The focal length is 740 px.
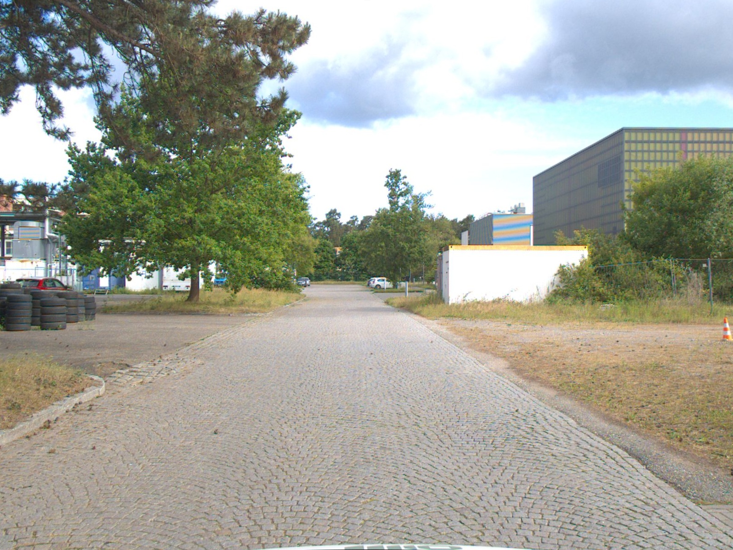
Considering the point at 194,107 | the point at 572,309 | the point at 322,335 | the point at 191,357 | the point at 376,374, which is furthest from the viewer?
the point at 572,309

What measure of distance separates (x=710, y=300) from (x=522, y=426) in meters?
22.6

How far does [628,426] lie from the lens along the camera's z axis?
7.62m

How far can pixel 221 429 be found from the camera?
7.37m

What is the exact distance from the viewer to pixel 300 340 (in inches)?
709

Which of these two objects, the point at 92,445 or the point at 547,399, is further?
the point at 547,399

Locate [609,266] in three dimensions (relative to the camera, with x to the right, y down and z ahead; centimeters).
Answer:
(1088, -35, 3318)

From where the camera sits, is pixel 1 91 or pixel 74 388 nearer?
pixel 74 388

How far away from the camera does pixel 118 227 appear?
30.3 metres

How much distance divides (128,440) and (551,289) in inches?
1073

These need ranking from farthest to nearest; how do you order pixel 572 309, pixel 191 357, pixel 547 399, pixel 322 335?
pixel 572 309 → pixel 322 335 → pixel 191 357 → pixel 547 399

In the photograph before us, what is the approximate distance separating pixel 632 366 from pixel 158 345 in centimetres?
1000

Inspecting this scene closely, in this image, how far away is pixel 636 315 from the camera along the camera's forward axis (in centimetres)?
2637

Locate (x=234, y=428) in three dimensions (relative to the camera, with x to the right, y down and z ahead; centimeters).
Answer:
(-135, 150, 759)

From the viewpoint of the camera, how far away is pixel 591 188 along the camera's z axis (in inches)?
2082

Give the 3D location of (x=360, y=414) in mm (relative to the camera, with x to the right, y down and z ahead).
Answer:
(-69, 1493, 8349)

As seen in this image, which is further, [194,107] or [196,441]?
[194,107]

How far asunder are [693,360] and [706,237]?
20443mm

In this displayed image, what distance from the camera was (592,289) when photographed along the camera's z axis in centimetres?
3118

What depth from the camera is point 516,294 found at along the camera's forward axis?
32.3m

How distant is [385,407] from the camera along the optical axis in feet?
28.6

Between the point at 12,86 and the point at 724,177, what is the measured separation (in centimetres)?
2740

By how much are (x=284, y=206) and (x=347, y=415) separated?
24927mm
